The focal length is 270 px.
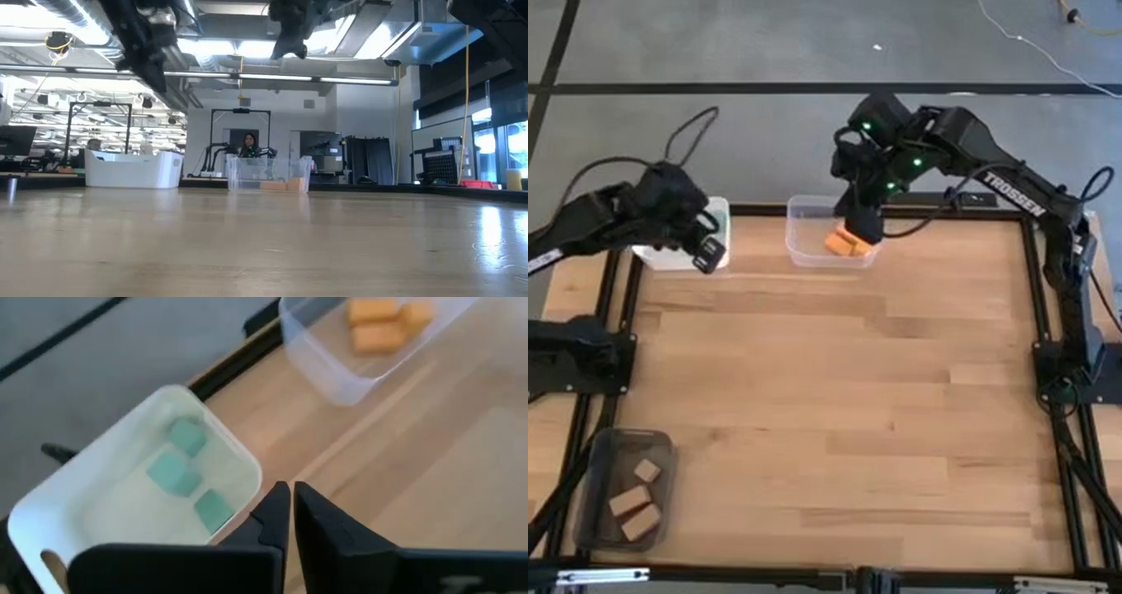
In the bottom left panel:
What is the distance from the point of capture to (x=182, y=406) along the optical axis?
0.924 feet

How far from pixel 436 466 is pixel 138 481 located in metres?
0.347

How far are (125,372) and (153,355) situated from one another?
0.164m

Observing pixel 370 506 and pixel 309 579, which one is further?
pixel 370 506

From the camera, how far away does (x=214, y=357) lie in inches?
52.77

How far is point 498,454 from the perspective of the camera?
31.1 cm

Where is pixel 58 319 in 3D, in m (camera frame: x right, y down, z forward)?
(-1.148, -0.708, 1.455)

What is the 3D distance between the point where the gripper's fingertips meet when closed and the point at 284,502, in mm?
26

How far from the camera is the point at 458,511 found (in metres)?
0.293

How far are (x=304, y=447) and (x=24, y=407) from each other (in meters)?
1.587

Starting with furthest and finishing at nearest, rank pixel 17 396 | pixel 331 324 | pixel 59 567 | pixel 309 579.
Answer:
pixel 17 396, pixel 331 324, pixel 59 567, pixel 309 579

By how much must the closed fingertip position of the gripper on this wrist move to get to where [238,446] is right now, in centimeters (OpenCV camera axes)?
(-3.6, -2.0, 13.9)

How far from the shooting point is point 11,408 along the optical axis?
4.253ft

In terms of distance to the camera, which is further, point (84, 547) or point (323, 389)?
point (323, 389)

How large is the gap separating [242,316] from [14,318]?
1.262m

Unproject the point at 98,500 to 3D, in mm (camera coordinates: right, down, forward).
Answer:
(-187, 58, 295)

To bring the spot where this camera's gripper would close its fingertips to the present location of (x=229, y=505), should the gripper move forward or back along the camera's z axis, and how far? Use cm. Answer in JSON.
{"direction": "forward", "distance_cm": 18.9}

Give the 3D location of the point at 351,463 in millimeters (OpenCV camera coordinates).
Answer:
(100, 18, 313)

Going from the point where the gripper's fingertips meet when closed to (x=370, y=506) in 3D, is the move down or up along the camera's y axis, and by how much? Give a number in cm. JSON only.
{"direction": "down", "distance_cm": 4.6}

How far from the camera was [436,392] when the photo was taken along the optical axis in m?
0.338

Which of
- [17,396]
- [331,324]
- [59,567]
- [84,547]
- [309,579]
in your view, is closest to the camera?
[309,579]

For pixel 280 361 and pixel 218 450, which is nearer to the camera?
pixel 218 450

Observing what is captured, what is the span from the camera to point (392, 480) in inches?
12.04

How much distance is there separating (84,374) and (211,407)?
4.438ft

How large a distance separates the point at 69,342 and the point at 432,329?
1695 mm

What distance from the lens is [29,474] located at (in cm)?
119.2

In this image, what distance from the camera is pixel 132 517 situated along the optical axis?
0.296 metres
